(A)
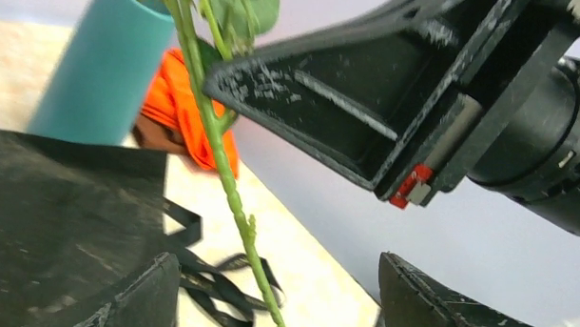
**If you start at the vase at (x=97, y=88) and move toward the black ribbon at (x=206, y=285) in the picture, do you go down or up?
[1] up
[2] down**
[2] down

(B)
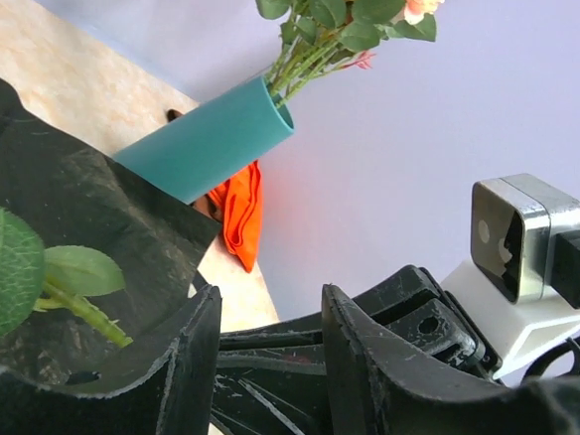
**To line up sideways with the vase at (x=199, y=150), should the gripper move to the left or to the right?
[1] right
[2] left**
[2] left

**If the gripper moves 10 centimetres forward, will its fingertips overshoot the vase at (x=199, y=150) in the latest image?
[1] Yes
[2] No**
[2] No

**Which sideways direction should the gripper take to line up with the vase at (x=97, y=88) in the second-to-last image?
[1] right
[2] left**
[2] left

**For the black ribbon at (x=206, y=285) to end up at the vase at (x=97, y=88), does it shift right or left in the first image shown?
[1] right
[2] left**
[2] left

